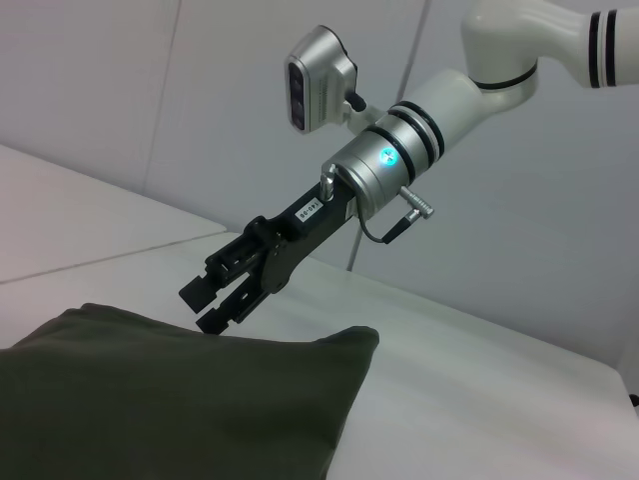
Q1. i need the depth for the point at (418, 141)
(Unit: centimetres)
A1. 48.9 cm.

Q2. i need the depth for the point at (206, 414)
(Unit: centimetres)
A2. 40.8 cm.

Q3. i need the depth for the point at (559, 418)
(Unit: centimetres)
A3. 56.9 cm.

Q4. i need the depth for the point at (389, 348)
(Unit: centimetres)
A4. 62.9 cm.

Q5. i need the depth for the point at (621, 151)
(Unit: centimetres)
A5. 74.9 cm.

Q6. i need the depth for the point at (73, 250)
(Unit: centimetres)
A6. 66.5 cm.

